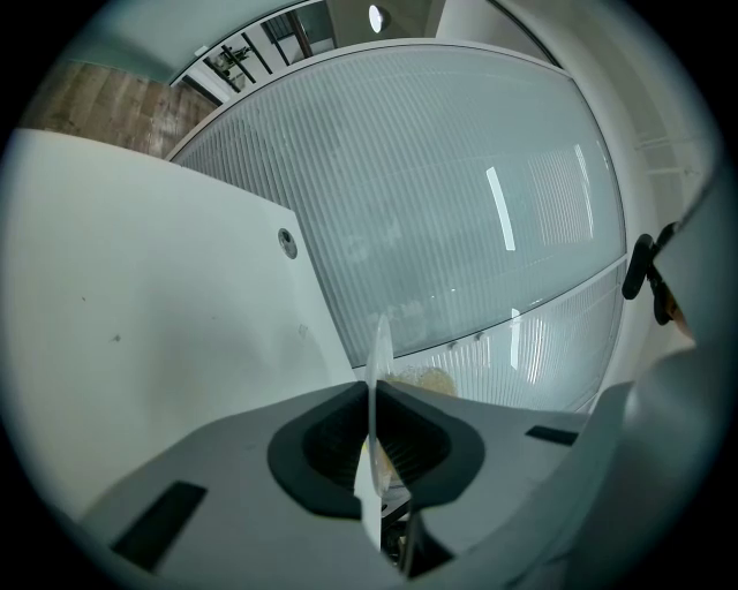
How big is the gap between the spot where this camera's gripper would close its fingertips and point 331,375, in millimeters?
278

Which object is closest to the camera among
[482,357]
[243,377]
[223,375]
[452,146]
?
[223,375]

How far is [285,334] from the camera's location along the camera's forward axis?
242 millimetres

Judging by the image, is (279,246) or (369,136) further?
(369,136)

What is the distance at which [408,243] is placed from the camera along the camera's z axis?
0.468 m

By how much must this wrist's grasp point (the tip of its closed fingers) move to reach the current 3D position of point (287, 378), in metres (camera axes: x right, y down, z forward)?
(-0.118, 0.063, 0.102)

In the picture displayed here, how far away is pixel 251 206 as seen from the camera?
22.8 cm

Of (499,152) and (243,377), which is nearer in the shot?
(243,377)

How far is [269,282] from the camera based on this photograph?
238 millimetres

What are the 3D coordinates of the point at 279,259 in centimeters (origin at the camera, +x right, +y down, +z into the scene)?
(-15.5, -6.0, 28.3)

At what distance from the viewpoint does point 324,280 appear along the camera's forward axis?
1.608 ft

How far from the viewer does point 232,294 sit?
16.3cm

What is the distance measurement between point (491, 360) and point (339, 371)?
0.569m

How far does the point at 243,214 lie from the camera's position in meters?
0.206

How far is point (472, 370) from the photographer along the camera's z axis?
57.2 cm

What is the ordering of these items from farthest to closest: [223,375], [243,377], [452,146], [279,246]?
[452,146], [279,246], [243,377], [223,375]

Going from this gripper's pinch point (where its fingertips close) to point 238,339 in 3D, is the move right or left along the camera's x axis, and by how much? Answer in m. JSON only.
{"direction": "left", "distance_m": 0.144}

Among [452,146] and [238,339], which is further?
[452,146]

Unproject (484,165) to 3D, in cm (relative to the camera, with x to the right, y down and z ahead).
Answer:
(35.9, -39.7, 40.3)

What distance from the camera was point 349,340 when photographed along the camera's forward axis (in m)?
0.536

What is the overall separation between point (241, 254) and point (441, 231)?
1.549 ft

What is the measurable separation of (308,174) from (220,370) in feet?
1.682

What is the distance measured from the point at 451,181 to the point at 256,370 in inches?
23.83

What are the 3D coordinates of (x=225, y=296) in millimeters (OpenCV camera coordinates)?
(-149, 3, 152)

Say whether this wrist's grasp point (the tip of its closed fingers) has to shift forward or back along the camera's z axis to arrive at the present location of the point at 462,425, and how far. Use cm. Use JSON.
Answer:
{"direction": "back", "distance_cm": 5.6}

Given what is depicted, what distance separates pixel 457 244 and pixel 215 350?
55.9 cm

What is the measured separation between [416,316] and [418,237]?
0.760 feet
